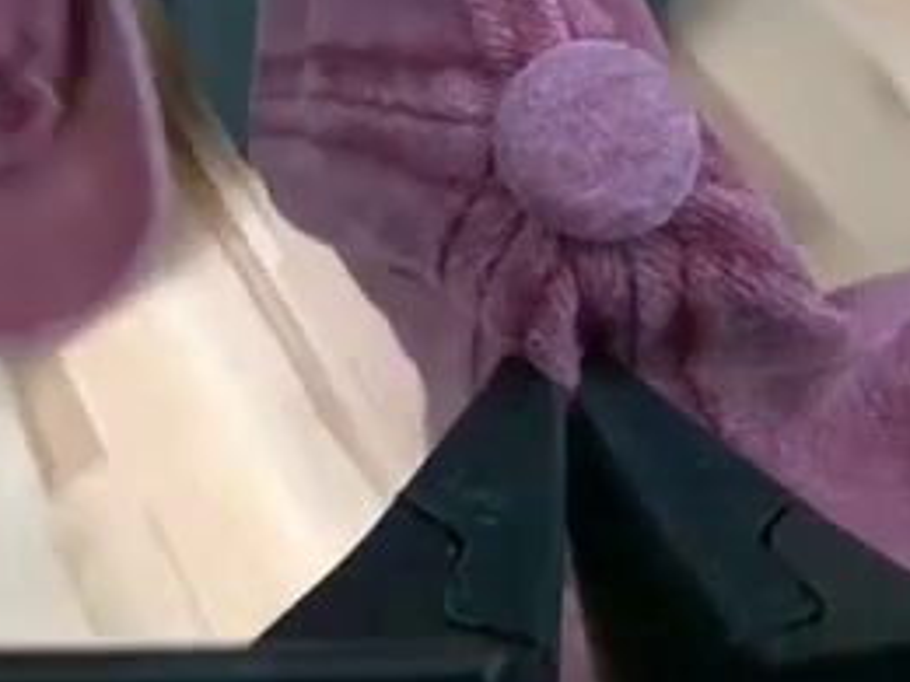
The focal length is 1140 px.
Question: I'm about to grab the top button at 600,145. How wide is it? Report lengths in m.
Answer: The top button at 600,145: about 0.022 m.

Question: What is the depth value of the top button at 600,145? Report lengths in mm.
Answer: About 111 mm.

